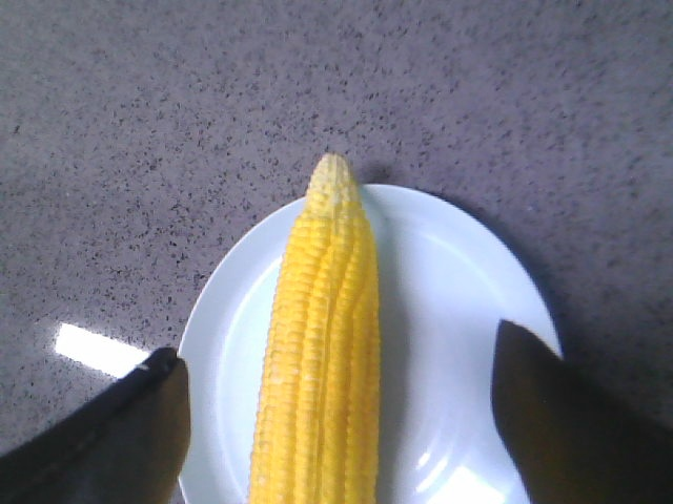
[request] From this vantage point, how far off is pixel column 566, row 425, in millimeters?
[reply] 85
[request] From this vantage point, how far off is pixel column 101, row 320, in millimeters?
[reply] 331
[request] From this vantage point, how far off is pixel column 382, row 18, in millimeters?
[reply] 287
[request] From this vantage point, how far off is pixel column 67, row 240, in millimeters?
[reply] 369
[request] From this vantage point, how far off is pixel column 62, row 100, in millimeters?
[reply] 422
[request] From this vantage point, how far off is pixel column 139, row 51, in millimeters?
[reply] 389
